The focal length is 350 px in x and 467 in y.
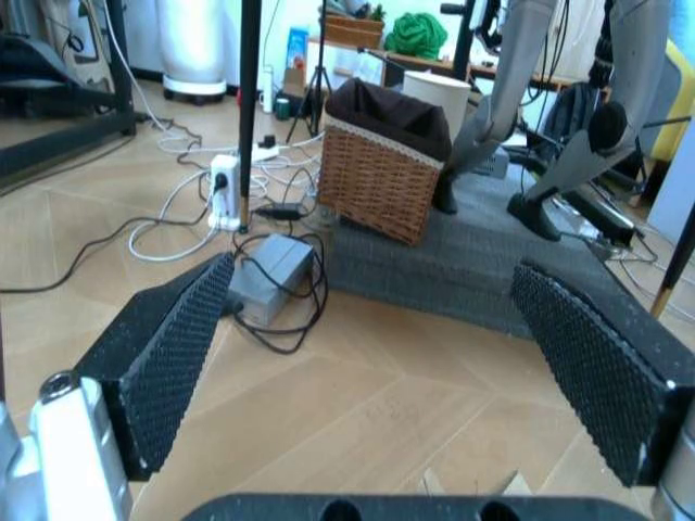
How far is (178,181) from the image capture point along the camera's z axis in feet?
4.241

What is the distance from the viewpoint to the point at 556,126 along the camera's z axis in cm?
202.5

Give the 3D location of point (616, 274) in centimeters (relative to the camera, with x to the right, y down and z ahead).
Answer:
(94.2, 3.0, 119.8)

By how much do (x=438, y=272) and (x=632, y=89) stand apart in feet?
1.860

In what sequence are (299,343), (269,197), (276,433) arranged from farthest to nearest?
(269,197) > (299,343) > (276,433)

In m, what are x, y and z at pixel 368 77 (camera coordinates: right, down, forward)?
(0.146, -0.803, 2.024)

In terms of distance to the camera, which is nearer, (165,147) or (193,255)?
(193,255)

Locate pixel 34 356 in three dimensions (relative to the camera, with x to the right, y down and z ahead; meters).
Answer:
(-0.574, 0.131, 0.647)

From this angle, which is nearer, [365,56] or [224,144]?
[224,144]

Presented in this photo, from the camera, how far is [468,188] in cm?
131.7

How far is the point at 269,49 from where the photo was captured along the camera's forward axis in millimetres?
2340

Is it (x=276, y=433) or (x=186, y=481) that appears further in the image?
(x=276, y=433)

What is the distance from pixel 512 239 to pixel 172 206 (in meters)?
1.066

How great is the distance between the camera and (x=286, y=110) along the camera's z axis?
2059 millimetres

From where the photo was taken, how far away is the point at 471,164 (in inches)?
40.66

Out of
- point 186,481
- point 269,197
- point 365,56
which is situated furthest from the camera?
point 365,56

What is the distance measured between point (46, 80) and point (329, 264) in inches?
57.93

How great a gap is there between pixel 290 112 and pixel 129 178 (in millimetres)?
1055

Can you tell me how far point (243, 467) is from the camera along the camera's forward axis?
54.7 centimetres

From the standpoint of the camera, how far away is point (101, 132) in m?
1.435

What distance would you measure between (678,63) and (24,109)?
2917mm

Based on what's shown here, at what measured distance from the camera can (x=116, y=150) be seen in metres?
1.439

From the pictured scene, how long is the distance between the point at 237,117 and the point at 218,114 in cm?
10.5
